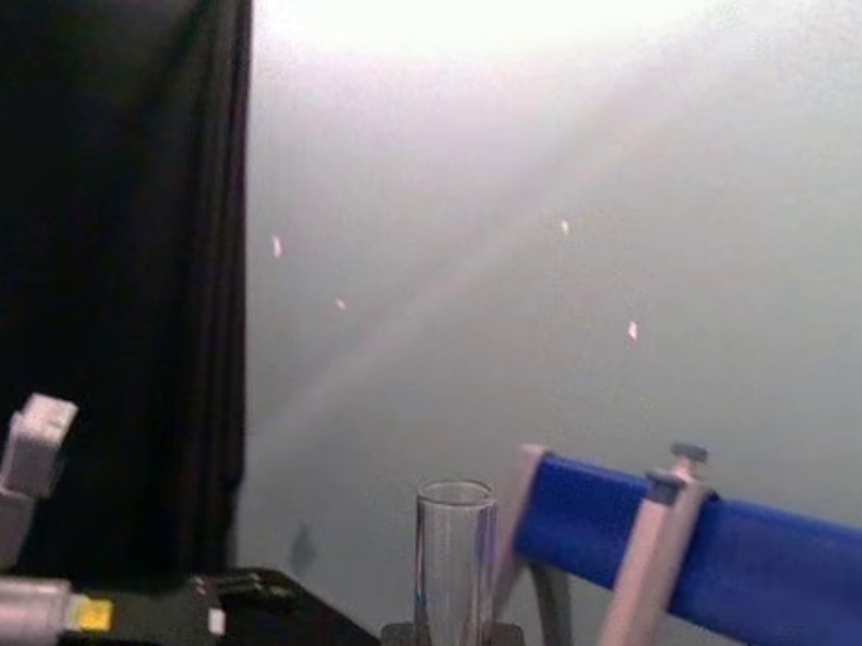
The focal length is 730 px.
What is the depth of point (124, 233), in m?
1.013
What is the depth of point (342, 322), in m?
0.882
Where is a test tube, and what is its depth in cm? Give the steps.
Position in the image: (456, 508)
Endpoints: (415, 634), (486, 637)
Apparent size = √((486 − 415)² + (637 − 634)²) = 71 px
Physical size ≈ 1.4 cm
Depth = focal length × physical size / apparent size = 730 × 1.4 / 71 = 14.4 cm
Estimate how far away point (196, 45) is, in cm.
103.4
